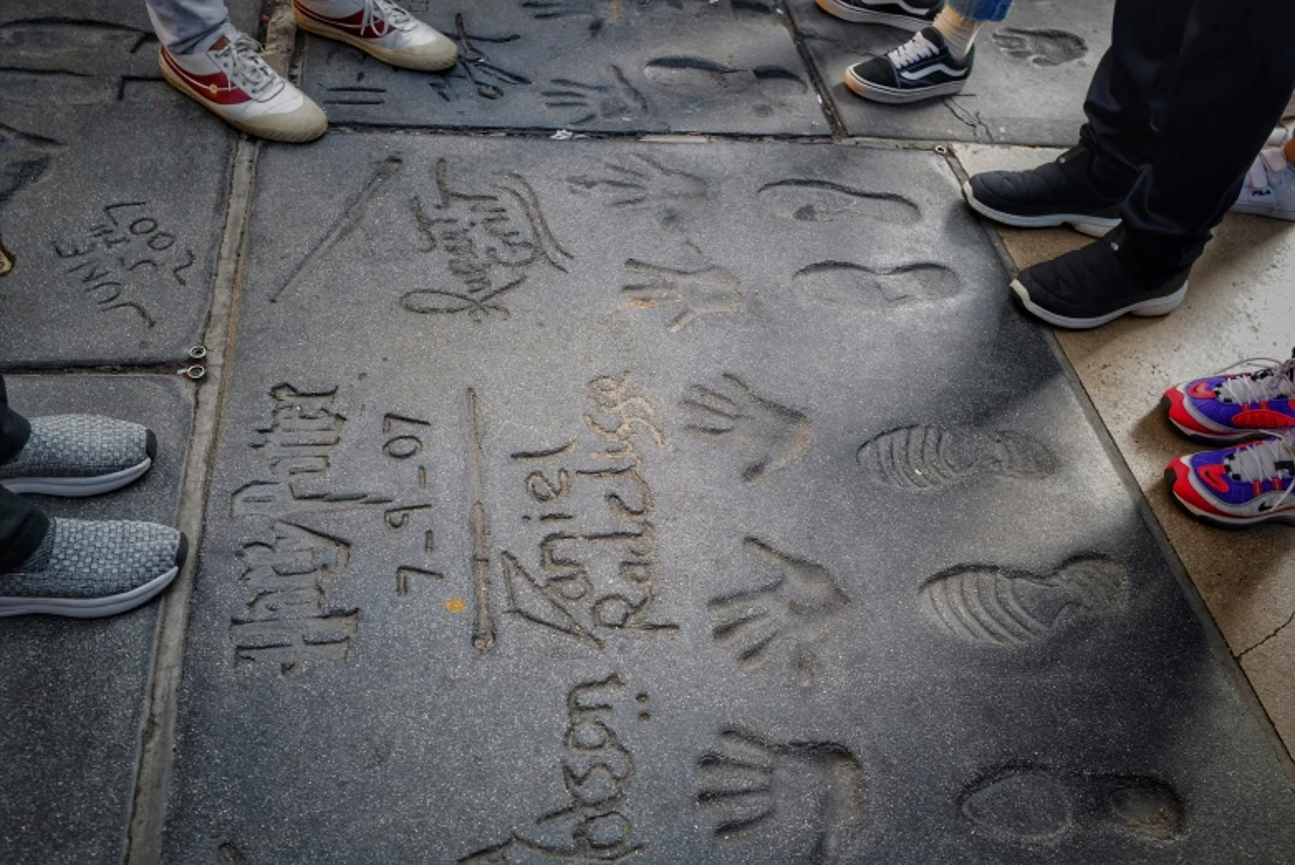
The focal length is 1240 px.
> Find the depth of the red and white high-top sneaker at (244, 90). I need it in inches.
About 80.0 in from the camera.
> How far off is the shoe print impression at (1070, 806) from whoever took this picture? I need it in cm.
The shoe print impression at (1070, 806) sits about 148.9 cm away.
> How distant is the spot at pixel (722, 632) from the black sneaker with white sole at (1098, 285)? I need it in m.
Somewhere around 0.842 m.
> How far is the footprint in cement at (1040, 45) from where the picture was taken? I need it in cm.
The camera is 251.1 cm from the footprint in cement at (1040, 45).
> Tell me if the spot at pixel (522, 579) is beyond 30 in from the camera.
yes
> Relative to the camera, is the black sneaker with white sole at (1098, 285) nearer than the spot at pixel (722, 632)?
no
